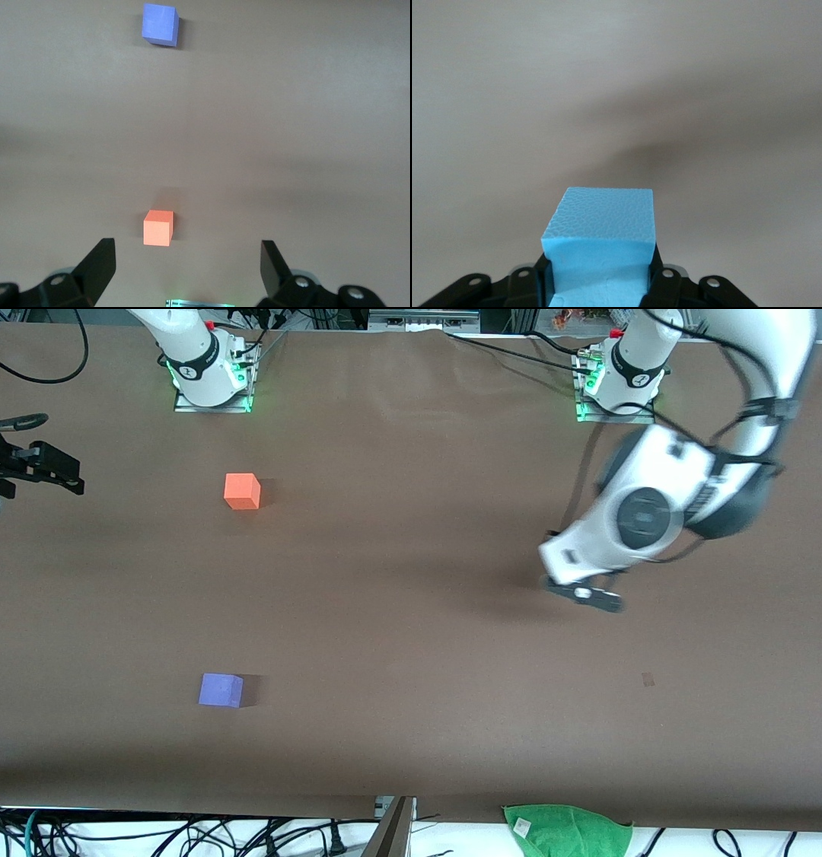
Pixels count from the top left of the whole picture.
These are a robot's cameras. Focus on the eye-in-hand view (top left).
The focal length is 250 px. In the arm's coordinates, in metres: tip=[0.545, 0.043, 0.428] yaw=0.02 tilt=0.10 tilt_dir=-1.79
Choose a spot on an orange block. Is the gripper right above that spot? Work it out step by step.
Orange block: at (158, 227)
Spot straight below the gripper: (204, 141)
Offset right in the picture ~ -0.108 m
Offset up in the picture ~ -0.194 m
Picture right, in the arm's axes = (cos(yaw), sin(yaw)) = (cos(0.02), sin(0.02)) = (1.000, 0.020)
Picture up, in the arm's axes = (-sin(yaw), cos(yaw)) = (-0.020, 1.000)
Move = offset right * picture right + offset up * picture up = -0.108 * (1.000, 0.020) + (-0.194) * (-0.020, 1.000) = (-0.104, -0.196) m
Target = tip + move = (0.545, 0.043) + (-0.104, -0.196) = (0.441, -0.153) m
Length of the move = sqrt((-0.104)**2 + (-0.196)**2) = 0.222 m
Lined up (within 0.02 m)? 0.222 >= 0.02, so no
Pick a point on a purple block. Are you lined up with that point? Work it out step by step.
Purple block: at (159, 24)
Spot straight below the gripper: (204, 141)
Offset right in the picture ~ -0.081 m
Offset up in the picture ~ 0.240 m
Picture right, in the arm's axes = (cos(yaw), sin(yaw)) = (cos(0.02), sin(0.02)) = (1.000, 0.020)
Picture up, in the arm's axes = (-sin(yaw), cos(yaw)) = (-0.020, 1.000)
Move = offset right * picture right + offset up * picture up = -0.081 * (1.000, 0.020) + 0.240 * (-0.020, 1.000) = (-0.086, 0.238) m
Target = tip + move = (0.545, 0.043) + (-0.086, 0.238) = (0.459, 0.281) m
Length of the move = sqrt((-0.086)**2 + 0.238**2) = 0.253 m
Lined up (within 0.02 m)? 0.253 >= 0.02, so no
